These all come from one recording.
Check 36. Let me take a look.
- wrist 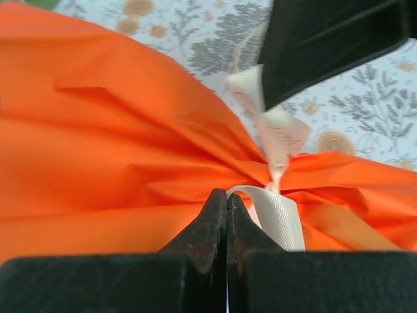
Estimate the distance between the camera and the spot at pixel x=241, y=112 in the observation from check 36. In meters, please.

0.338

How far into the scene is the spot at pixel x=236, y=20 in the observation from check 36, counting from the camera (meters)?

0.411

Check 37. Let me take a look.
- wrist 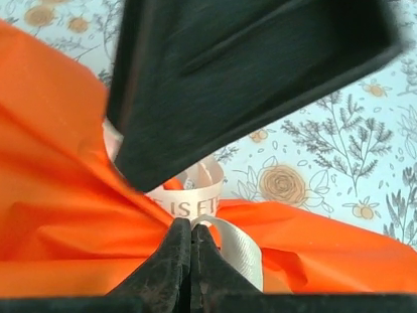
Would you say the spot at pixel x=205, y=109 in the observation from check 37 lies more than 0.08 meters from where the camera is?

yes

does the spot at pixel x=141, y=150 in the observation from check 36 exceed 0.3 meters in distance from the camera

no

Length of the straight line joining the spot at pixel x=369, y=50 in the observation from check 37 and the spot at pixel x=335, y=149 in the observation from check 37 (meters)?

0.265

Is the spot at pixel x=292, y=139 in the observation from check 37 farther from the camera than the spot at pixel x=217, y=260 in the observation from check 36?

yes

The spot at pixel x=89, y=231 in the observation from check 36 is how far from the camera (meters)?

0.210

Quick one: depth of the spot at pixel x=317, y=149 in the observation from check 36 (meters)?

0.316

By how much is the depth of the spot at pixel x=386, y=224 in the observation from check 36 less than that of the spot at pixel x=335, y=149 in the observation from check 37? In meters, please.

0.138

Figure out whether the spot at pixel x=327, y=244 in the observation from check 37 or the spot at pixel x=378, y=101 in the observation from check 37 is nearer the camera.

spot at pixel x=327, y=244 in the observation from check 37

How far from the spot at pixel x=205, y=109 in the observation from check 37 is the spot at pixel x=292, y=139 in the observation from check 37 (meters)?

0.259

